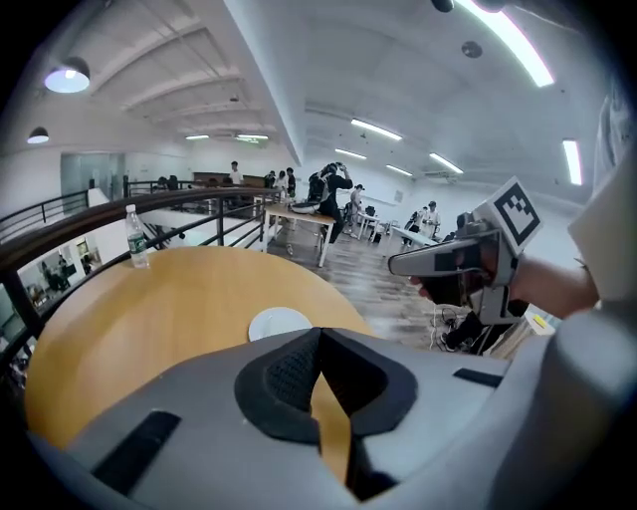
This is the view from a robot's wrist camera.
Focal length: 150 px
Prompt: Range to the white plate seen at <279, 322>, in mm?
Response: 359 mm

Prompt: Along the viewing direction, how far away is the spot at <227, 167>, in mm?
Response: 5608 mm

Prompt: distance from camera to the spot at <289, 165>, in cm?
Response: 586.1 cm

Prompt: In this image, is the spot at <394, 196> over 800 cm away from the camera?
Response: no

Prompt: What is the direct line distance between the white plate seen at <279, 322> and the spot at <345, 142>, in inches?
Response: 265.6 in

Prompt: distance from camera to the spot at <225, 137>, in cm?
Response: 498.6 cm

